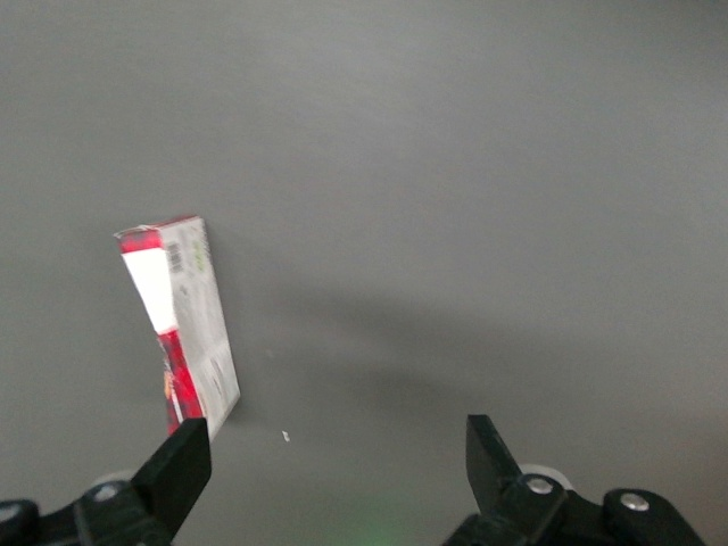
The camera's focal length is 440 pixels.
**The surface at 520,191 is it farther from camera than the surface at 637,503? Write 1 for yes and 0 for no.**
1

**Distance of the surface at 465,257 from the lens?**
Depth: 47.5 centimeters.

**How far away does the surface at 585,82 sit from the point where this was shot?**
Around 42.8 centimeters.

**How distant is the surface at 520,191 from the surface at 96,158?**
approx 45.1 centimeters

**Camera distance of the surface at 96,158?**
I'd estimate 46.9 centimeters.

